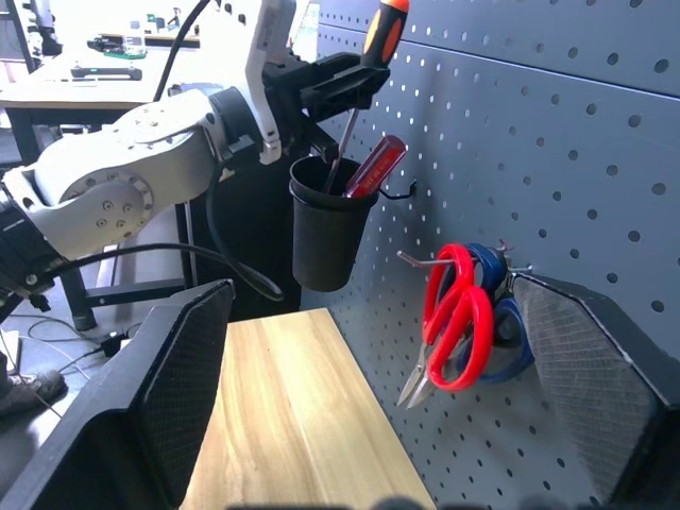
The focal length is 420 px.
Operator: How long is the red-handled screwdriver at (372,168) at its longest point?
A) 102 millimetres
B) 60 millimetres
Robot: B)
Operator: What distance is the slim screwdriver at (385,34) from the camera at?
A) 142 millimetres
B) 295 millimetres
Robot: B)
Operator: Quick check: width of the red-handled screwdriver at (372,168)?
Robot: 22 millimetres
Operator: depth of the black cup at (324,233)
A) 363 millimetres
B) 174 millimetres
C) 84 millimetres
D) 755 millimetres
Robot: A)
